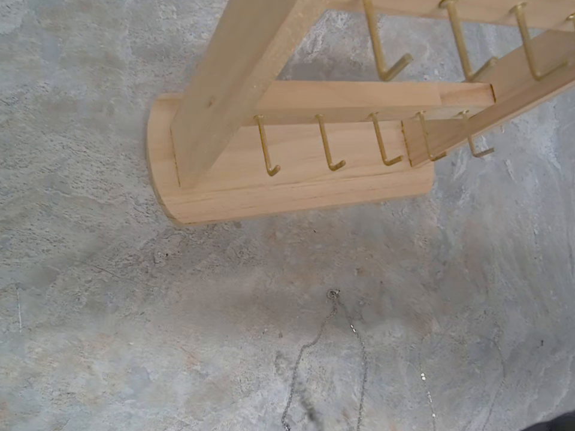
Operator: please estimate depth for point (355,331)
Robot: ~0.311 m
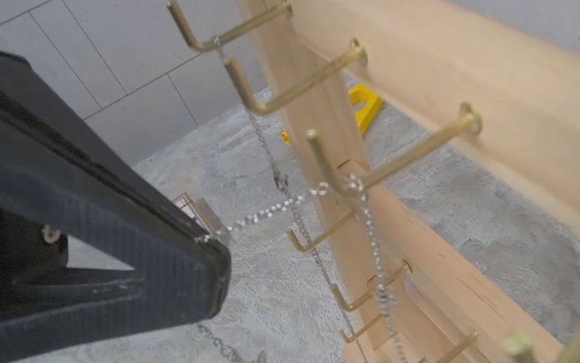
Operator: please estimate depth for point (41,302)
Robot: ~0.123 m
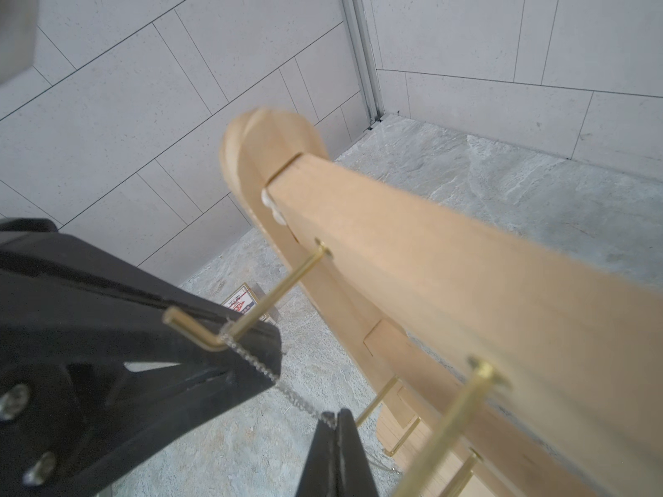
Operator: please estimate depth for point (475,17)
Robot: ~0.398 m
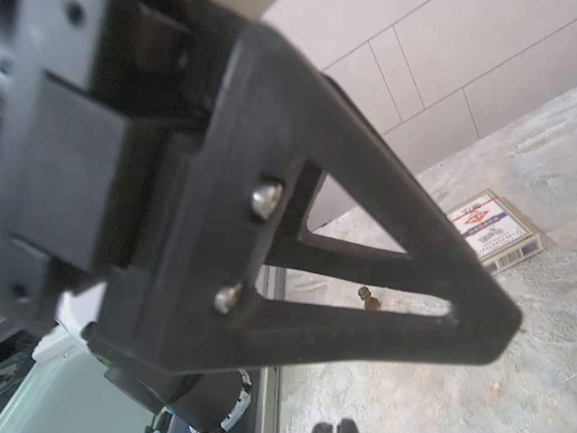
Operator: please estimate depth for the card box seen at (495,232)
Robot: ~0.325 m
